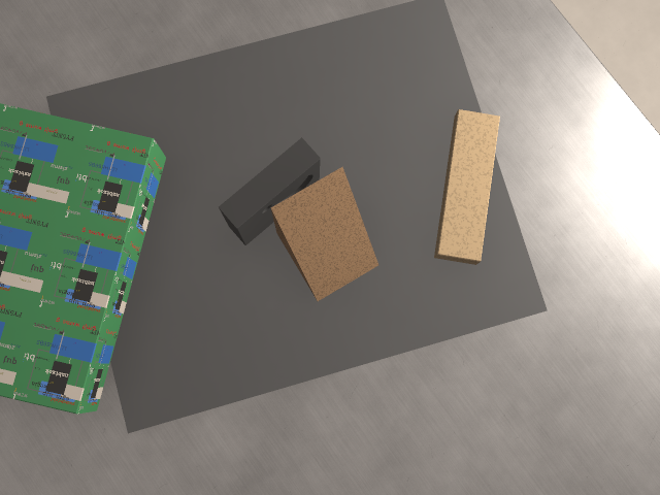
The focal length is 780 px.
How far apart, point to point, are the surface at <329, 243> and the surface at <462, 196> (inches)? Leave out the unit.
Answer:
5
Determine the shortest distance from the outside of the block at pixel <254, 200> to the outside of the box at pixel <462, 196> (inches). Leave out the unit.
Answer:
4
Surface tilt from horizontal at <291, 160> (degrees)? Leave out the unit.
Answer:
0
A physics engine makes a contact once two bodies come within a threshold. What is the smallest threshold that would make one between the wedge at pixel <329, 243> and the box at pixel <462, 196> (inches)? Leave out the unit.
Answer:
2
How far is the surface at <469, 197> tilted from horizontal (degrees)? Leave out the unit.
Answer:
0
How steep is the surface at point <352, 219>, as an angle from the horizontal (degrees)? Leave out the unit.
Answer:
56
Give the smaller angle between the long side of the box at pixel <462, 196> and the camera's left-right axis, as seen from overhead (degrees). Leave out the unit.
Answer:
81
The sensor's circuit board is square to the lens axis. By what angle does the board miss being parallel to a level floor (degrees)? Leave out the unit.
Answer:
9
